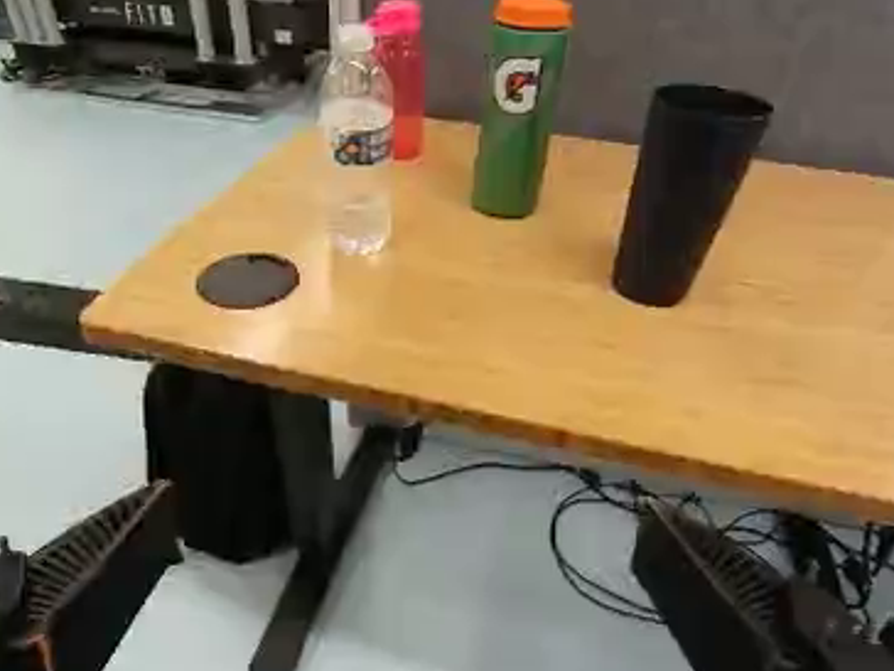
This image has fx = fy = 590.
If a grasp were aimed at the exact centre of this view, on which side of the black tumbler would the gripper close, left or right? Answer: Left
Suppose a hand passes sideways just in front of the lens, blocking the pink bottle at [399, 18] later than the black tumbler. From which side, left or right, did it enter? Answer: Right
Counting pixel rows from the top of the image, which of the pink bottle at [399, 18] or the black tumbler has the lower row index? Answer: The pink bottle
